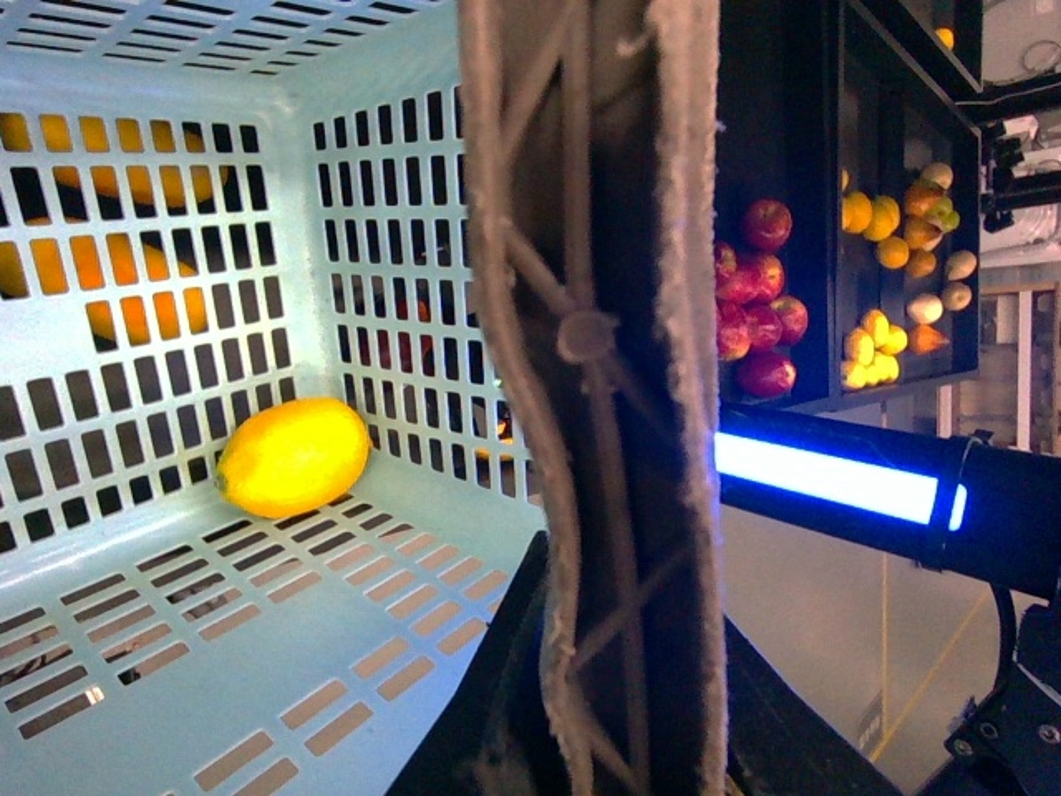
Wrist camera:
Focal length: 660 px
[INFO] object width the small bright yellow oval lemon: 76 mm
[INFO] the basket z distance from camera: 248 mm
